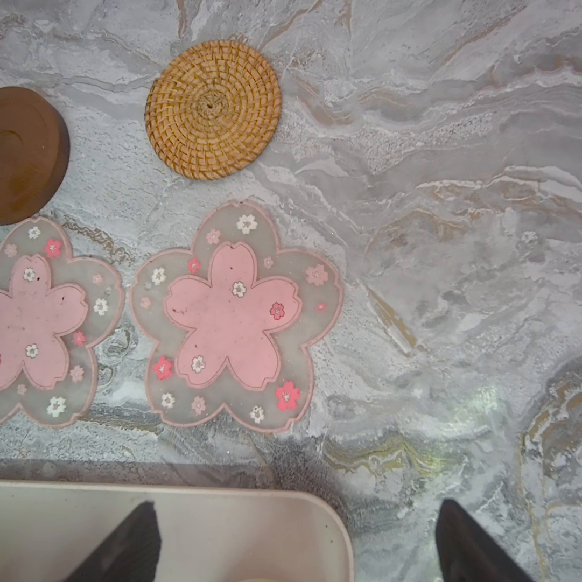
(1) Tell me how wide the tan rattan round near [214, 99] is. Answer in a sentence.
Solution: I'd estimate 10.6 cm.
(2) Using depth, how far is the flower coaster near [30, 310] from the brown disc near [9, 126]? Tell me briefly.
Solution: approx 14.5 cm
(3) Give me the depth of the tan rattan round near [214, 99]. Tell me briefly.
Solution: Maybe 28.0 cm.
